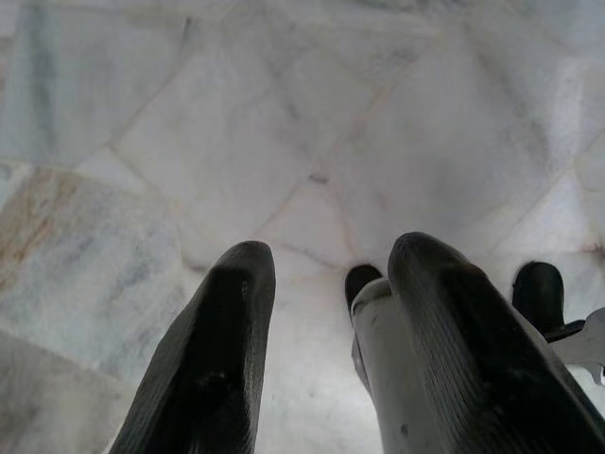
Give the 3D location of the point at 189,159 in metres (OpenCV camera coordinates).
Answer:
(-0.210, -0.123, 0.701)

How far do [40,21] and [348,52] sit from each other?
66.8 centimetres

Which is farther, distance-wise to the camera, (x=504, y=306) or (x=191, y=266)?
(x=191, y=266)

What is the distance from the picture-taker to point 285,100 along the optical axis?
687 millimetres

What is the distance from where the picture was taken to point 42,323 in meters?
0.721

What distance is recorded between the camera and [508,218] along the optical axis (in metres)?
0.640

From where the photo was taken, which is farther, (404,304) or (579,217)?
(579,217)

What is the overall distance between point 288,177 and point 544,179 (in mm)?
436

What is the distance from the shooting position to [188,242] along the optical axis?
694 mm

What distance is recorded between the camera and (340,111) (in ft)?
2.217

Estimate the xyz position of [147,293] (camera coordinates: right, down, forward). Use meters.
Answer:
(-0.285, 0.123, 0.699)

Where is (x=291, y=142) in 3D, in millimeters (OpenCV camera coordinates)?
(-21, -150, 681)

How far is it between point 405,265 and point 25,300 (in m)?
0.854

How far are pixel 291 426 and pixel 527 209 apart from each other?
0.549 metres

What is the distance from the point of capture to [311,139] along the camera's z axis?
2.223ft

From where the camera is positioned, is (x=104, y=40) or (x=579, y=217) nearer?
(x=579, y=217)

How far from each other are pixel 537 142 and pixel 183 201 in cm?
62.8

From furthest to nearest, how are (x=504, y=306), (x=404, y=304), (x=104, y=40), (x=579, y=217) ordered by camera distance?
(x=104, y=40) > (x=579, y=217) > (x=404, y=304) > (x=504, y=306)

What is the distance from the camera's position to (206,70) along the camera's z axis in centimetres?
70.9

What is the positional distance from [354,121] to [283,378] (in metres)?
0.469

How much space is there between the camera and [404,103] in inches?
26.27

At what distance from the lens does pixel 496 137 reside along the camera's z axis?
2.135 feet

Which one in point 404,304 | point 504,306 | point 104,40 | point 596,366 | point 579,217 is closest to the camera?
point 504,306
